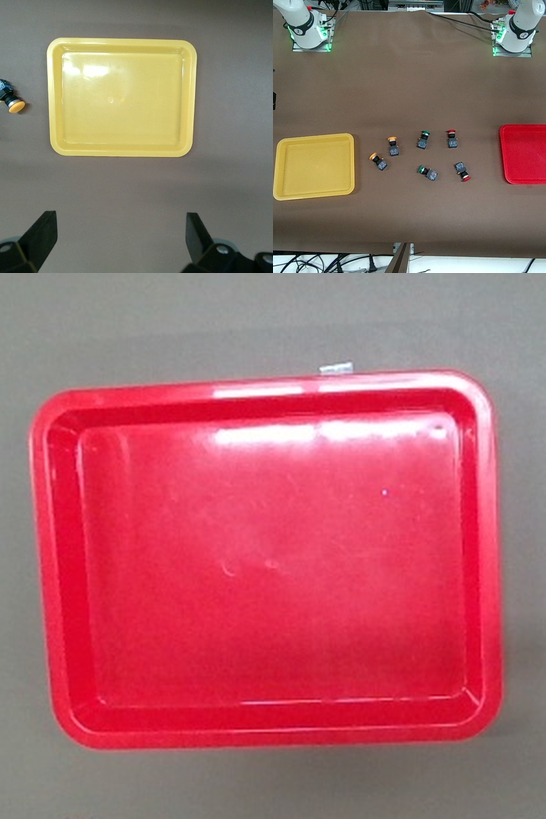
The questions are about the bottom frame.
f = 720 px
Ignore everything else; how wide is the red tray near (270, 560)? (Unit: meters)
Close to 0.33 meters.
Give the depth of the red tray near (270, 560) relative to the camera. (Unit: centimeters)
Approximately 54 centimeters.
